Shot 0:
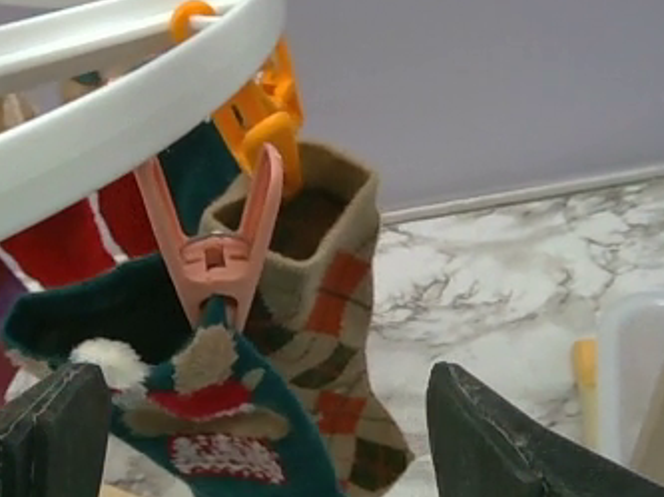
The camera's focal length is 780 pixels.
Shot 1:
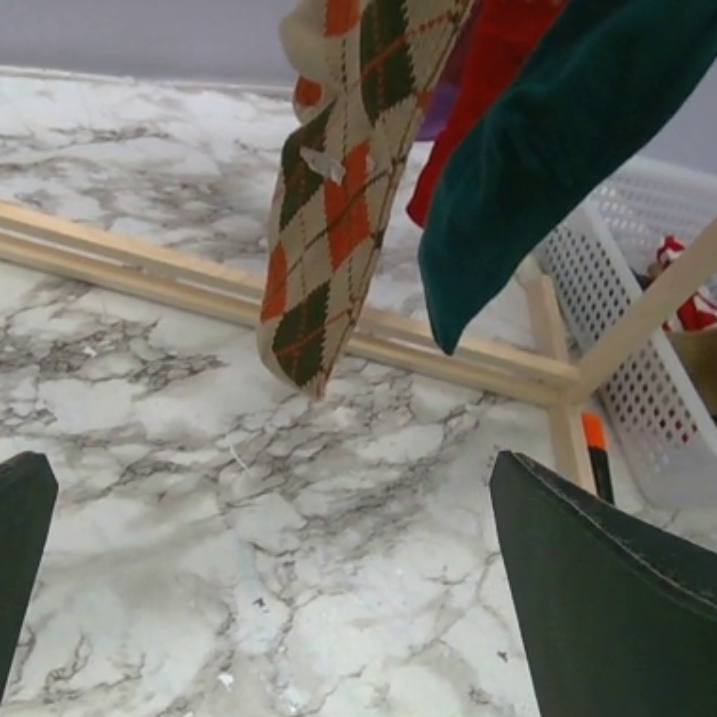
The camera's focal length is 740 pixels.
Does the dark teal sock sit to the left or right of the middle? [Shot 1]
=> right
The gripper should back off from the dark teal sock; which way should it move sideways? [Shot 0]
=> right
